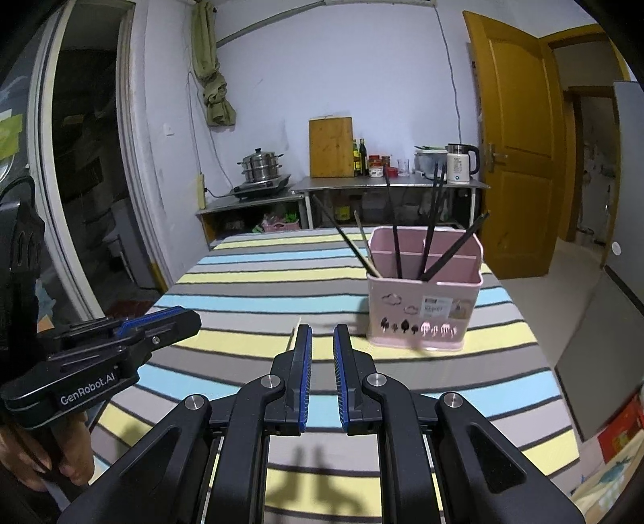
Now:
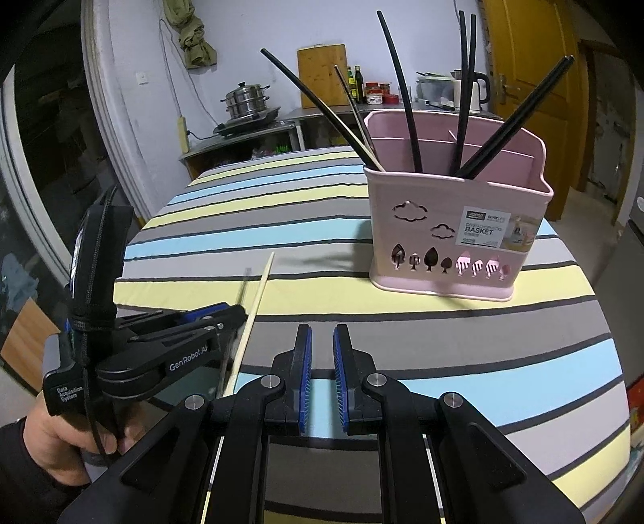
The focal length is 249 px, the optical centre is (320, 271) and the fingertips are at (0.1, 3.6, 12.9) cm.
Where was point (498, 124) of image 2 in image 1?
[454, 237]
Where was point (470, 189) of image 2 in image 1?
[426, 287]
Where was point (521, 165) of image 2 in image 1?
[467, 263]
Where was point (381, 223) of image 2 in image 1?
[374, 305]
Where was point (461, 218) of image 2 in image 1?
[422, 302]
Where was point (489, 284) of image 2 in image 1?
[444, 340]
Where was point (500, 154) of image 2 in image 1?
[452, 259]
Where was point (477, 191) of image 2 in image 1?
[430, 288]
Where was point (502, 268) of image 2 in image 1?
[451, 330]
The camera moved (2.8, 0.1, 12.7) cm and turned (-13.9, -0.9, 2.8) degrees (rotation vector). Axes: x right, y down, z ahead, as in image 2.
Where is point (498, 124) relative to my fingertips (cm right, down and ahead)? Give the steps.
In image 1: (454, 237)
Lens distortion: too large to triangulate
Depth by eye ≈ 15.5 cm
Right of the camera ≈ 16.5 cm
Down from the camera ≈ -13.6 cm
Offset = (right, down, depth) − fingertips = (16.5, -13.6, 15.5) − (0.1, 3.6, 12.9) = (16.4, -17.2, 2.6) cm
Is that point where the fingertips would close? no
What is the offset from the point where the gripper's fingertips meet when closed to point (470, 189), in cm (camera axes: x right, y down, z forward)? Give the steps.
In image 1: (426, 287)
Lens distortion: too large to triangulate
Depth by eye ≈ 13.1 cm
Right of the camera ≈ 9.6 cm
Down from the camera ≈ -5.2 cm
Offset = (right, down, depth) − fingertips = (9.6, -5.2, 13.1) − (0.1, 3.6, 12.9) = (9.5, -8.8, 0.2) cm
Is that point where the fingertips would close? no
